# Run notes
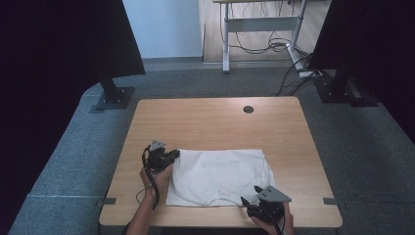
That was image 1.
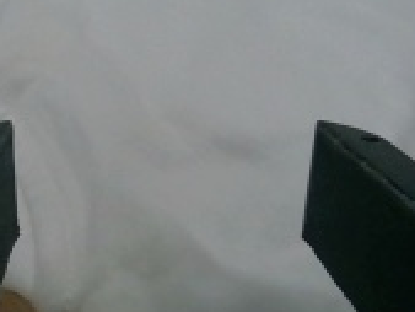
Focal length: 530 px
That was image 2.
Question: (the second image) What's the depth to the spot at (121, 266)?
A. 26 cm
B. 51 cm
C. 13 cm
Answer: C

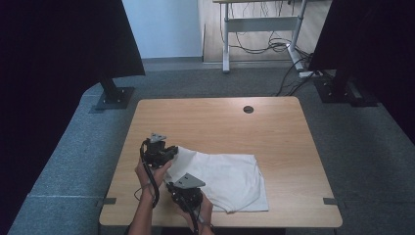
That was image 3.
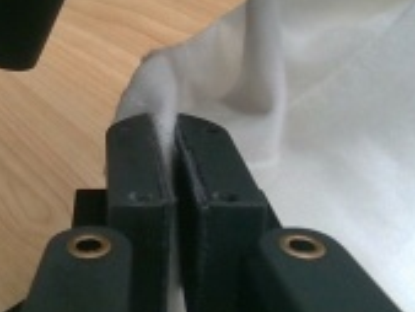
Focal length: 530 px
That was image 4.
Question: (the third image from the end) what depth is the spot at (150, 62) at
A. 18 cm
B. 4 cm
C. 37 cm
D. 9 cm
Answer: A

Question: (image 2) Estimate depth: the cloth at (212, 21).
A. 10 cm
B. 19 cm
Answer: B

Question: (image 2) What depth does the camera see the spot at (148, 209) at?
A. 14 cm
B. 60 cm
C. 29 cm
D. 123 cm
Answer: A

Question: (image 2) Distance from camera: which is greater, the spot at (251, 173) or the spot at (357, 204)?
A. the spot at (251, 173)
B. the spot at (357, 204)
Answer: A

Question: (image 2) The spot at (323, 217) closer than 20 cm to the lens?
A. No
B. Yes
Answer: B

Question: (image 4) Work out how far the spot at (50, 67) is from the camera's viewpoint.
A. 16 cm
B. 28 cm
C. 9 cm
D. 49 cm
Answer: B

